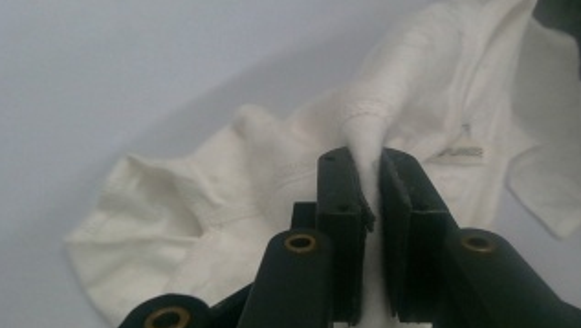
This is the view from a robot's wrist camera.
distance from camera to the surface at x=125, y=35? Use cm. 23.0
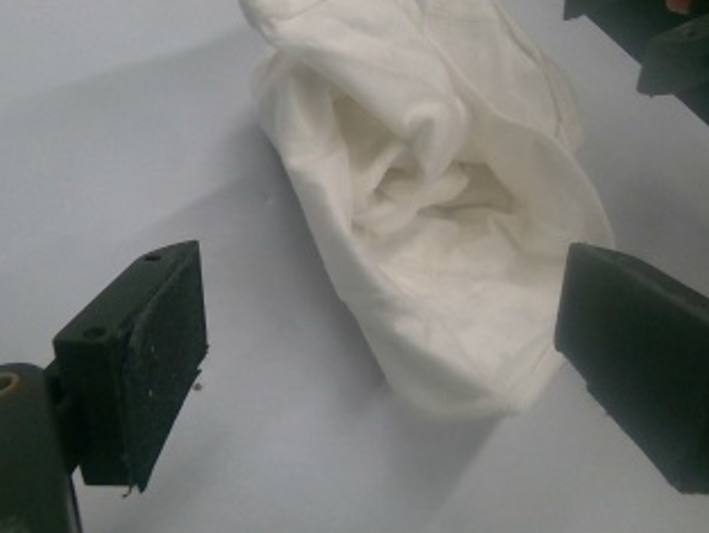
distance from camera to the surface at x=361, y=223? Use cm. 16.5
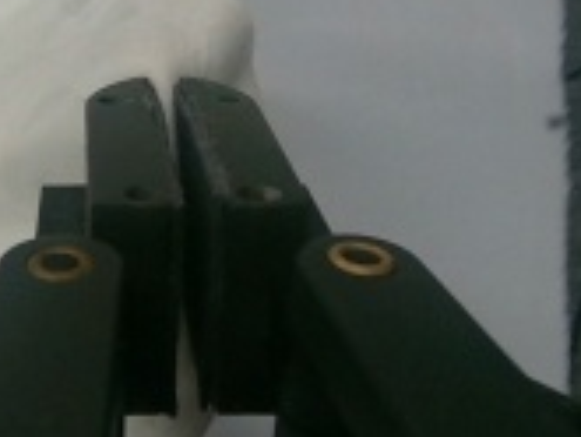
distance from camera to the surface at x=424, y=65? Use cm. 15.9
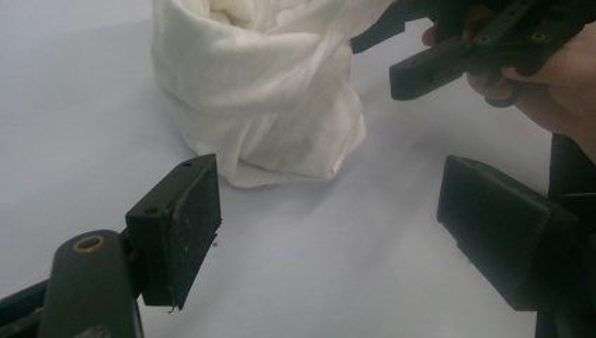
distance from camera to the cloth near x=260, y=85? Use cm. 13.7
